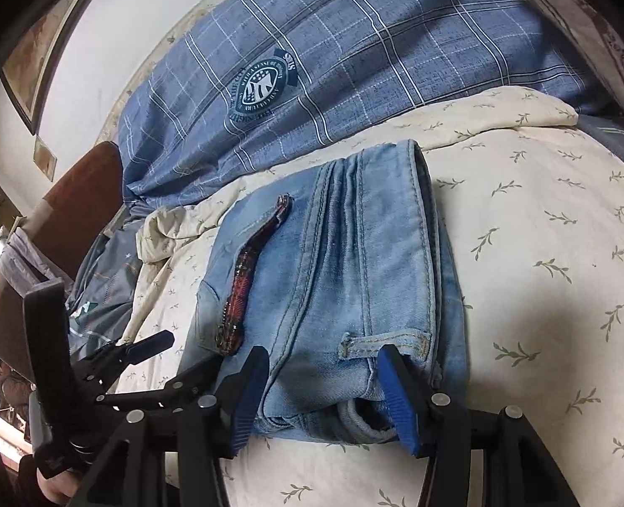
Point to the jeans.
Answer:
(350, 280)

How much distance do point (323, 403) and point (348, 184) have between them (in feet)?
0.44

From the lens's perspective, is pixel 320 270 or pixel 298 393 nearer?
pixel 298 393

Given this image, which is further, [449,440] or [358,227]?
[358,227]

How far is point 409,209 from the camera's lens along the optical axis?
5.62 inches

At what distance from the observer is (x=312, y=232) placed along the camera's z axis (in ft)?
0.53

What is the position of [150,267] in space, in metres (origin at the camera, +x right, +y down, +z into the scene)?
(-0.347, 0.022, 0.476)

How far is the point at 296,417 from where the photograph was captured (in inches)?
4.19

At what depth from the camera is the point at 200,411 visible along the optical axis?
2.51 inches

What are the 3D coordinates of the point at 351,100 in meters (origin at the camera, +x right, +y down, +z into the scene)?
(0.059, -0.243, 0.351)

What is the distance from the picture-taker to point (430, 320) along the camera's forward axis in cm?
10.8

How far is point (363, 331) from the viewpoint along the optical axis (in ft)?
0.40

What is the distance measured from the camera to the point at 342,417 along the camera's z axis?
10.1cm

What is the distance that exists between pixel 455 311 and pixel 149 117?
0.70m

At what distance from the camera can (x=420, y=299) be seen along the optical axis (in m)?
0.12

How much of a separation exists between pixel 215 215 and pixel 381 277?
0.42m

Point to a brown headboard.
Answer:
(77, 184)

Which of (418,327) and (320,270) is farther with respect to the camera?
(320,270)

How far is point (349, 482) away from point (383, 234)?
147 millimetres
